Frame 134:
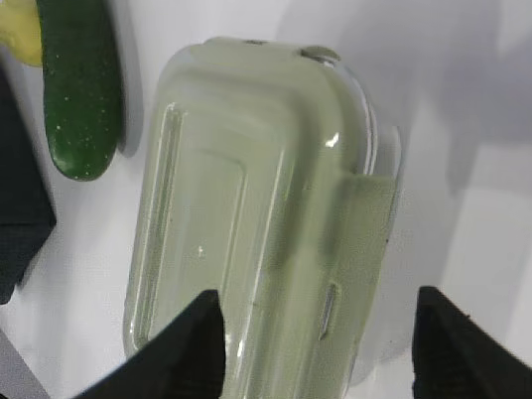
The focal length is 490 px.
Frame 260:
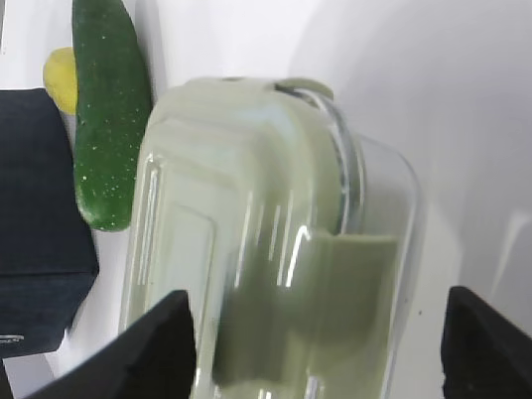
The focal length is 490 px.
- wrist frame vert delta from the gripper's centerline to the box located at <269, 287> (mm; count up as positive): +16
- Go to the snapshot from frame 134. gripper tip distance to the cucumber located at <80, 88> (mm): 241
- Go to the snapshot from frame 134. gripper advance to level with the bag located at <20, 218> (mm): 241
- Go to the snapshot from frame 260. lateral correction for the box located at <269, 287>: left
